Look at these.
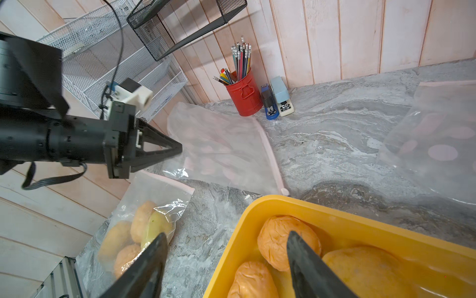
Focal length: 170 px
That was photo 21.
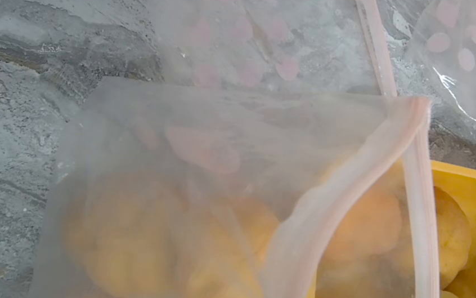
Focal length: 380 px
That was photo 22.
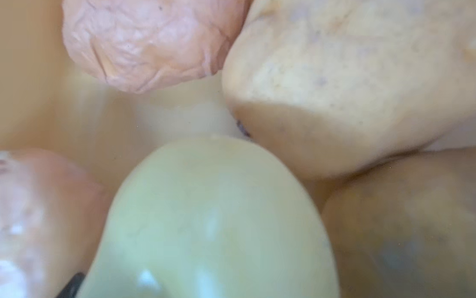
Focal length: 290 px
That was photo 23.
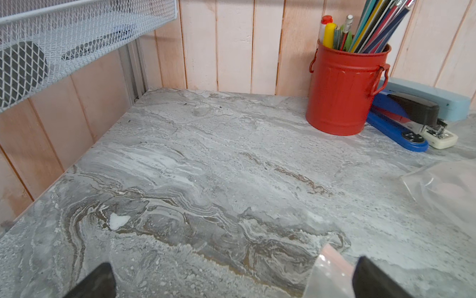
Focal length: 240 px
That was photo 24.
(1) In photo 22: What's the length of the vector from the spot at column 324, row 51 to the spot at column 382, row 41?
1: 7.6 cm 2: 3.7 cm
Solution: 1
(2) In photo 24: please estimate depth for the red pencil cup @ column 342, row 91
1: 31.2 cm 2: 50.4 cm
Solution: 1
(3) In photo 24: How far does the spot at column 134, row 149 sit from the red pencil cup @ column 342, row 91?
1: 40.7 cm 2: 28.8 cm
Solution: 2
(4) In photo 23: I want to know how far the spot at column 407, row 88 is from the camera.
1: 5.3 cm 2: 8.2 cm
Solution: 2
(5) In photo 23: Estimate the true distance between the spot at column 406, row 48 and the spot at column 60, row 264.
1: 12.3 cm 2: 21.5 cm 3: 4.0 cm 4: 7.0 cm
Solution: 1
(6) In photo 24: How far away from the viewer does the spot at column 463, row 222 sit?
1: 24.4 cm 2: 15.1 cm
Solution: 1
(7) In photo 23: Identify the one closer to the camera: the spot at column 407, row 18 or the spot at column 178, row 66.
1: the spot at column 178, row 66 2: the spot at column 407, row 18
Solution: 2
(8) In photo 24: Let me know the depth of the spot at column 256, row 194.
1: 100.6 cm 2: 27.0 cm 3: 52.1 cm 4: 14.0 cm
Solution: 2
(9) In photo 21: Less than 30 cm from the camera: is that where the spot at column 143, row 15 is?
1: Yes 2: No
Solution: 2
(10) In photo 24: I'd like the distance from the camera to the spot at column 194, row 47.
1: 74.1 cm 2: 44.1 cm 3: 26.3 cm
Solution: 2
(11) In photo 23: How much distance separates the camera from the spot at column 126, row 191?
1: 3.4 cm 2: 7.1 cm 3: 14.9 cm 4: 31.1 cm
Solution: 2
